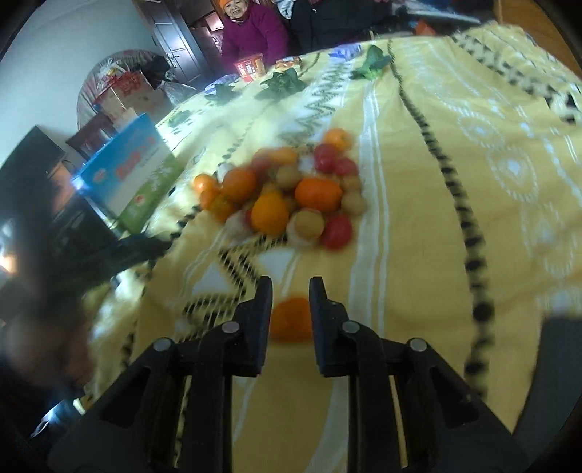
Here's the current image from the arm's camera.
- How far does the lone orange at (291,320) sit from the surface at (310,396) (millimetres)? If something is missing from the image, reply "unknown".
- 55 mm
